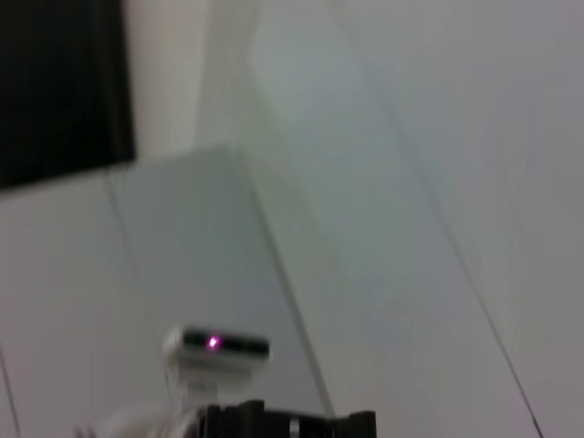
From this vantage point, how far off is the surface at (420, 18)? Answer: ~65.8 cm
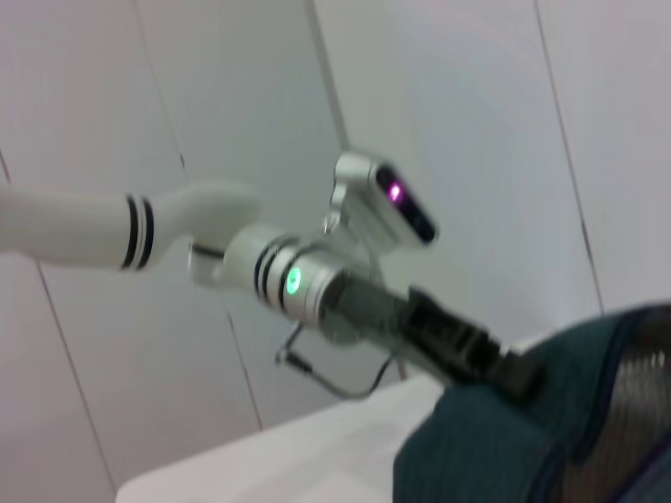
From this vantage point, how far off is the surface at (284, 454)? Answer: ~73.4 cm
